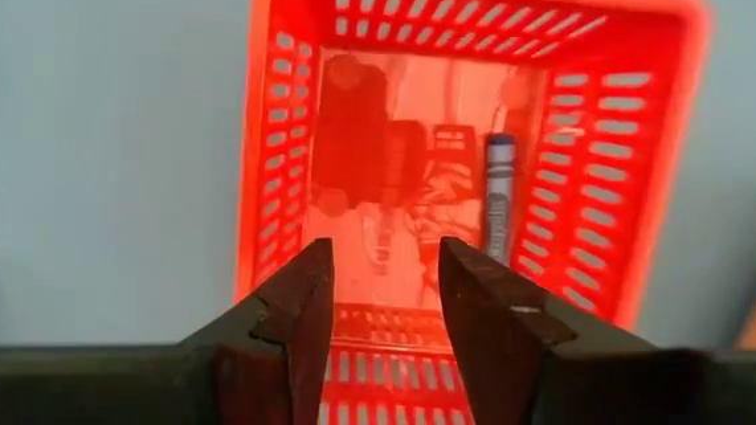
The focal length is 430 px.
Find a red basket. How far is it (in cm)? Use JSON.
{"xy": [285, 107], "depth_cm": 13.0}
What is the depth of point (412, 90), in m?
0.160
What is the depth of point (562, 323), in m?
0.065
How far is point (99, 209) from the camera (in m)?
0.171
